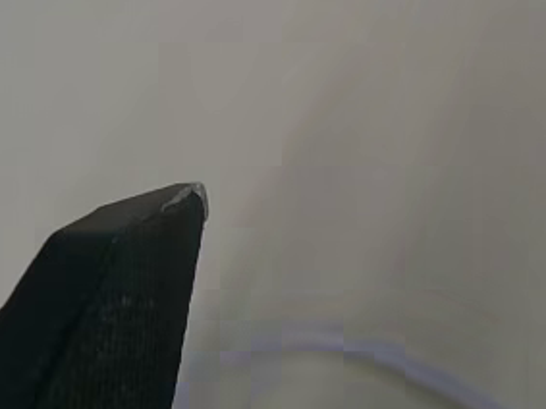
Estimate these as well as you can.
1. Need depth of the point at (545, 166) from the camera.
About 171 mm from the camera.
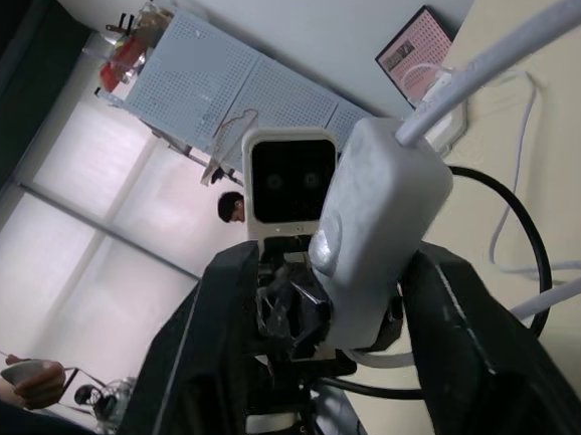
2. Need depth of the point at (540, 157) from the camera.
About 355 mm from the camera.
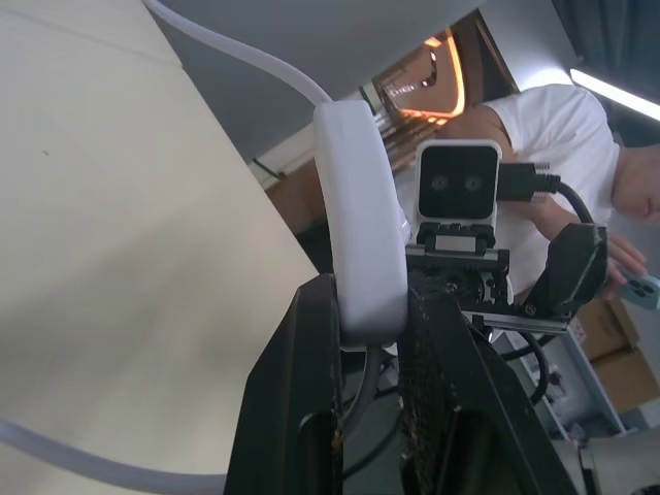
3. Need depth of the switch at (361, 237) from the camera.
About 83 mm from the camera.
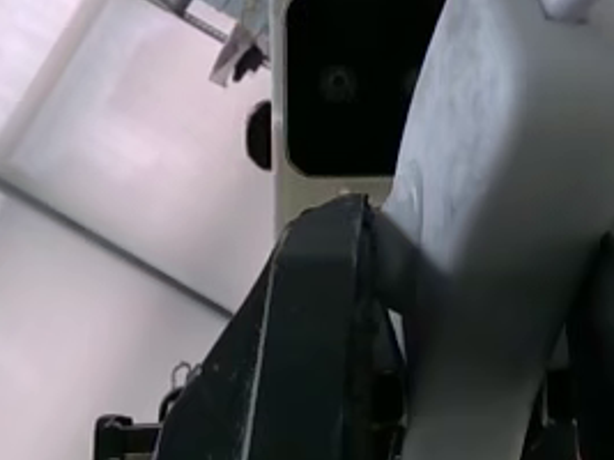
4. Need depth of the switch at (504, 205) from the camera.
About 77 mm from the camera.
